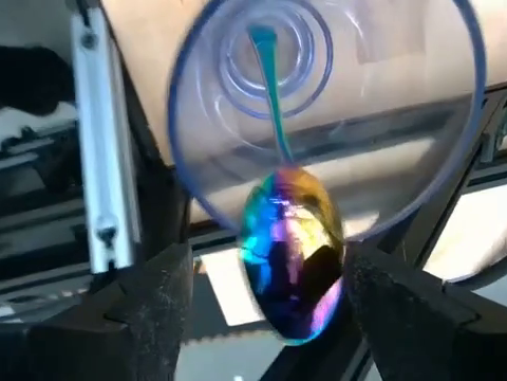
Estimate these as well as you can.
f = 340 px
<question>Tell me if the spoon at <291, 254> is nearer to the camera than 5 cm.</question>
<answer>No</answer>
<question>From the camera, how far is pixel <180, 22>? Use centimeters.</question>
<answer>About 20.3 cm</answer>
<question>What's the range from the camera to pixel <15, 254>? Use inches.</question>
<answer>About 10.0 in</answer>
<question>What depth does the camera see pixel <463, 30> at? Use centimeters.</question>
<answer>About 22.4 cm</answer>
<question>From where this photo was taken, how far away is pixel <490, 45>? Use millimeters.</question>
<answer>About 231 mm</answer>
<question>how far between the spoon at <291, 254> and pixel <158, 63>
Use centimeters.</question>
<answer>About 16.6 cm</answer>
